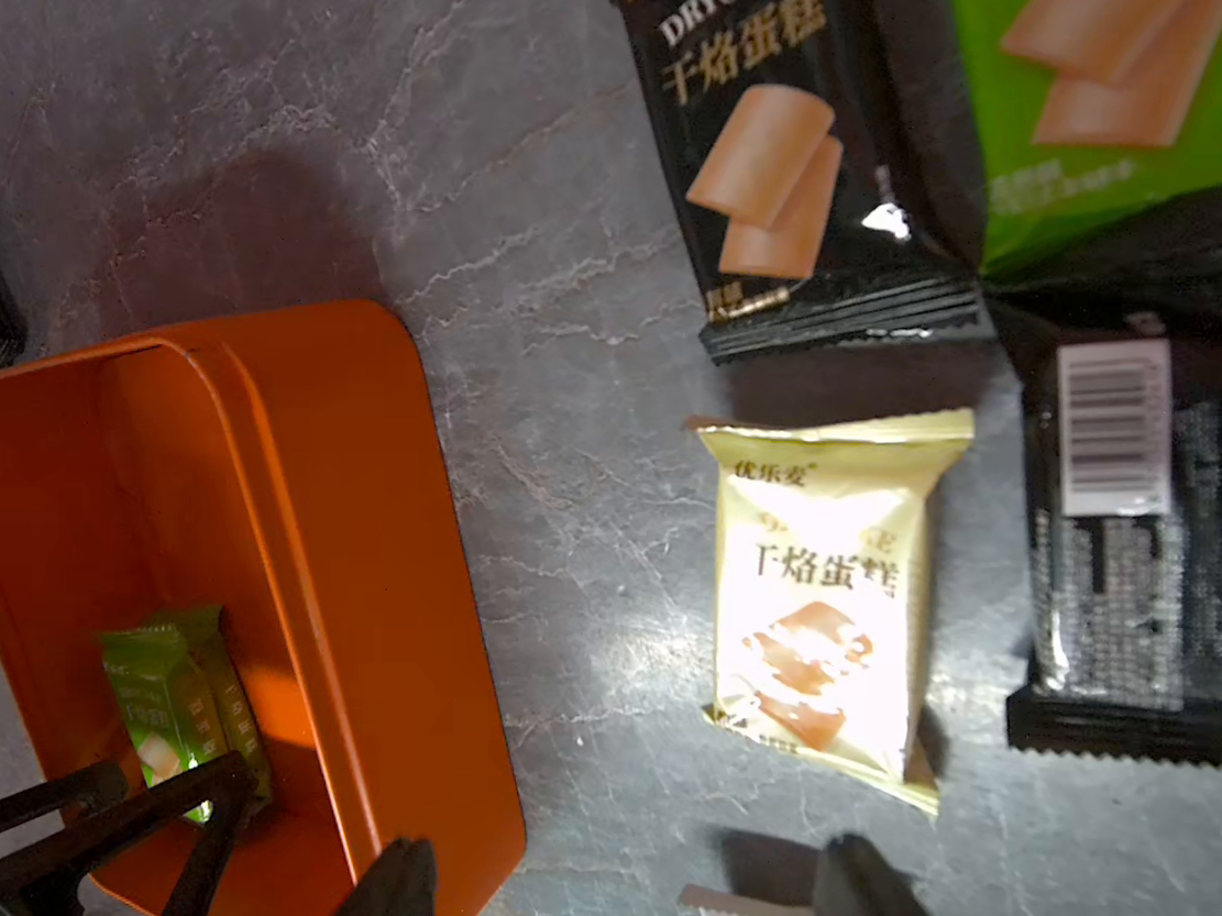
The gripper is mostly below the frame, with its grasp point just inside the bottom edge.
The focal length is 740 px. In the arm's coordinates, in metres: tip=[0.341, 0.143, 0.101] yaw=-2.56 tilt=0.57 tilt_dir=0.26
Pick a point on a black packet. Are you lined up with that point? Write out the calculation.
Black packet: at (1190, 361)
Where the gripper would land: (805, 629)
Offset right in the image: about 0.055 m
Offset up in the image: about 0.058 m
Image right, in the arm's axes = (cos(yaw), sin(yaw)) = (cos(-2.56), sin(-2.56)) = (-0.836, -0.549)
Image up, in the arm's axes = (-sin(yaw), cos(yaw)) = (0.549, -0.836)
Move = offset right * image right + offset up * image up = 0.055 * (-0.836, -0.549) + 0.058 * (0.549, -0.836) = (-0.014, -0.079) m
Target = tip + move = (0.341, 0.143) + (-0.014, -0.079) = (0.327, 0.064) m
Length of the move = sqrt((-0.014)^2 + (-0.079)^2) = 0.080 m
Lined up (within 0.02 m)? 0.080 >= 0.02, so no
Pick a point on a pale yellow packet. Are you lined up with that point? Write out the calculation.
Pale yellow packet: at (823, 494)
Where the gripper would land: (805, 629)
Offset right in the image: about 0.002 m
Offset up in the image: about 0.029 m
Image right, in the arm's axes = (cos(yaw), sin(yaw)) = (cos(-2.56), sin(-2.56)) = (-0.836, -0.549)
Image up, in the arm's axes = (-sin(yaw), cos(yaw)) = (0.549, -0.836)
Move = offset right * image right + offset up * image up = 0.002 * (-0.836, -0.549) + 0.029 * (0.549, -0.836) = (0.014, -0.025) m
Target = tip + move = (0.341, 0.143) + (0.014, -0.025) = (0.355, 0.118) m
Length of the move = sqrt(0.014^2 + (-0.025)^2) = 0.029 m
Lined up (within 0.02 m)? 0.029 >= 0.02, so no
